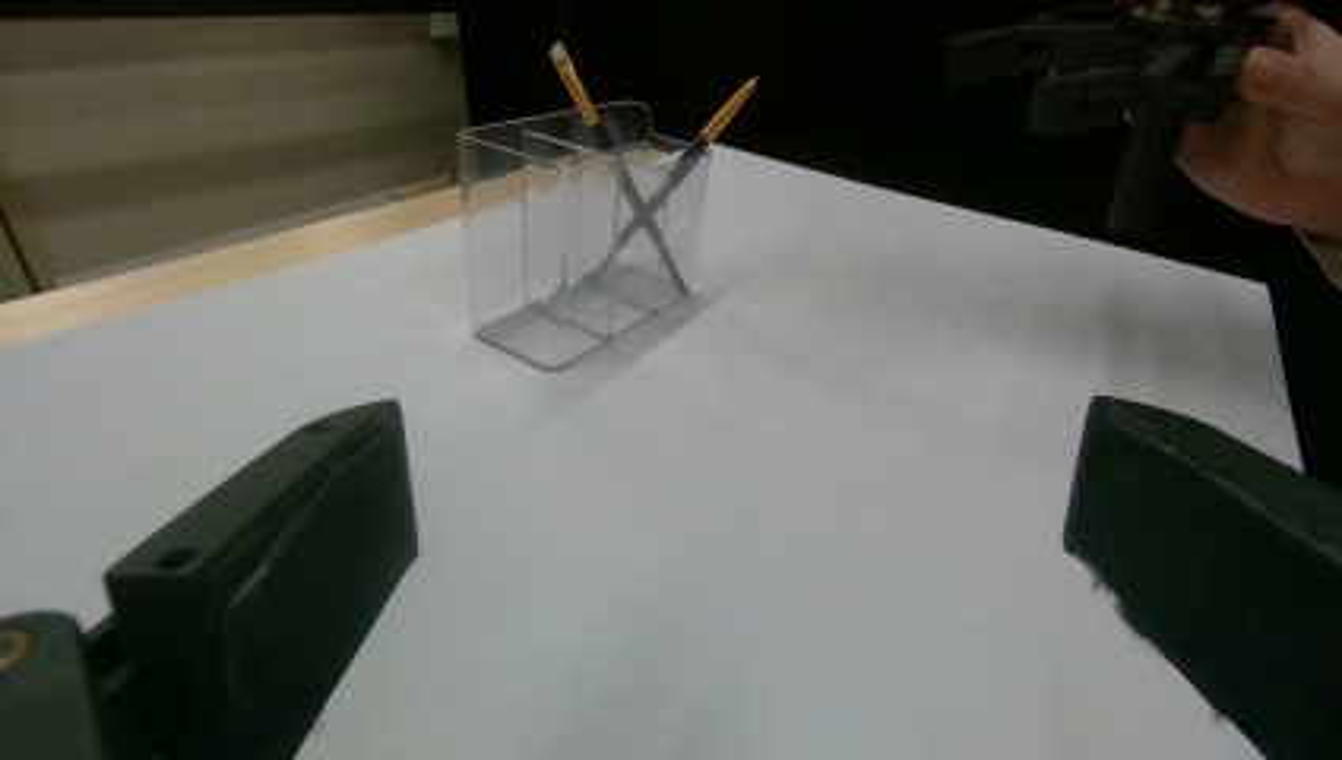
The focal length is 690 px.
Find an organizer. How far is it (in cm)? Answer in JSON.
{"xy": [583, 213], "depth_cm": 29.4}
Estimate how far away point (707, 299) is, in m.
0.41
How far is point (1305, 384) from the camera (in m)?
0.77
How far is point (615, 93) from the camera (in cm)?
138.6
